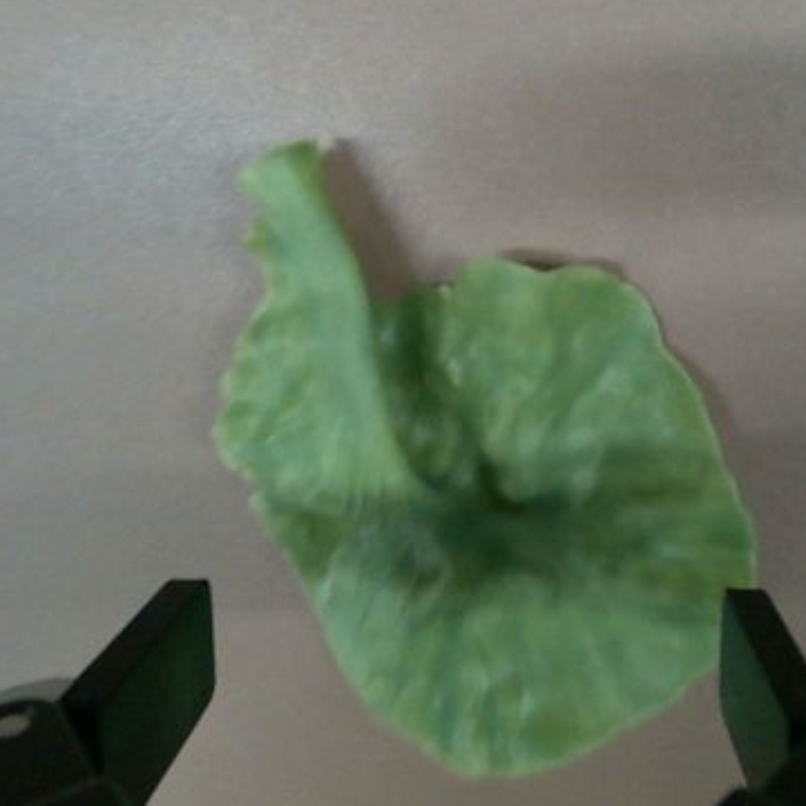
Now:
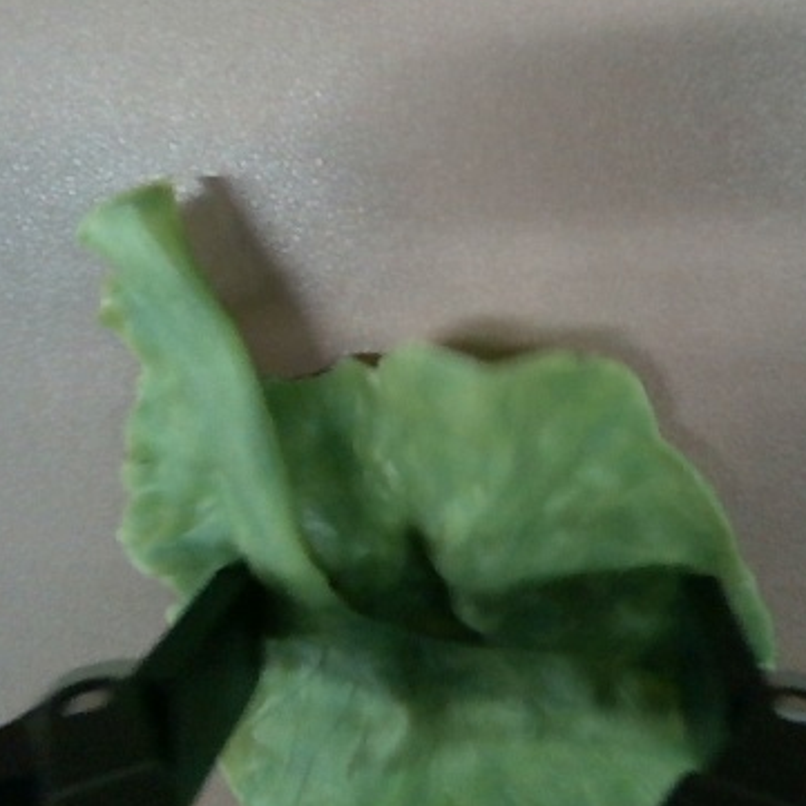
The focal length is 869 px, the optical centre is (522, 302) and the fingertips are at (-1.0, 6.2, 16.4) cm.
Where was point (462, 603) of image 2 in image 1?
[503, 478]
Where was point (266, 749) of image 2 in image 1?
[337, 584]
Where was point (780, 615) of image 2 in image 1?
[756, 514]
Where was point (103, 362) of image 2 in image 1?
[229, 281]
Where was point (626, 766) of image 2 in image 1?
[620, 625]
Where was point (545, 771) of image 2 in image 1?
[556, 624]
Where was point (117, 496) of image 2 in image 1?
[219, 395]
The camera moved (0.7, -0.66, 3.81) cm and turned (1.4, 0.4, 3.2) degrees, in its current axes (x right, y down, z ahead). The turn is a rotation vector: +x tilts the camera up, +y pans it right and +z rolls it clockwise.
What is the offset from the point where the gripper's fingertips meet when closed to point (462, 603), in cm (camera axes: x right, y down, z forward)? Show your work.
Match in image 1: (503, 478)
Lens distortion: small
With the camera's turn undone = (503, 478) rotated by (-1.4, -0.4, -3.2) degrees = (507, 501)
Disparity in y = 501 − 603 = -102 px
Pixels from centre = 501 − 302 = 199 px
Depth = (focal length × move down − pixels from centre × move ahead) ÷ disparity = (869 × (-0.66) − 199 × 3.81) ÷ (-102) = (-573.54 − 758.19) ÷ (-102) = -1331.73 ÷ (-102) = 13.1 cm
Right of the camera = (x − centre x) × depth ÷ focal length = (462 − 522) × 13.1 ÷ 869 = -0.9 cm
Down from the camera = (y − centre y) × depth ÷ focal length = (603 − 302) × 13.1 ÷ 869 = 4.5 cm
From the fingertips = (right, down, depth) − fingertips = (-0.9, 4.5, 13.1) − (-1.0, 6.2, 16.4) = (0.1, -1.7, -3.3) cm
Between the fingers? no
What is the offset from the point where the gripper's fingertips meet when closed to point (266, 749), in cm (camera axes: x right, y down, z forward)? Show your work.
Match in image 1: (337, 584)
Lens distortion: small
With the camera's turn undone = (337, 584) rotated by (-1.4, -0.4, -3.2) degrees = (346, 618)
Disparity in y = 618 − 749 = -131 px
Pixels from centre = 618 − 302 = 316 px
Depth = (focal length × move down − pixels from centre × move ahead) ÷ disparity = (869 × (-0.66) − 316 × 3.81) ÷ (-131) = (-573.54 − 1203.96) ÷ (-131) = -1777.5 ÷ (-131) = 13.6 cm
Right of the camera = (x − centre x) × depth ÷ focal length = (266 − 522) × 13.6 ÷ 869 = -4.0 cm
Down from the camera = (y − centre y) × depth ÷ focal length = (749 − 302) × 13.6 ÷ 869 = 7.0 cm
From the fingertips = (right, down, depth) − fingertips = (-4.0, 7.0, 13.6) − (-1.0, 6.2, 16.4) = (-3.0, 0.8, -2.8) cm
Between the fingers? maybe
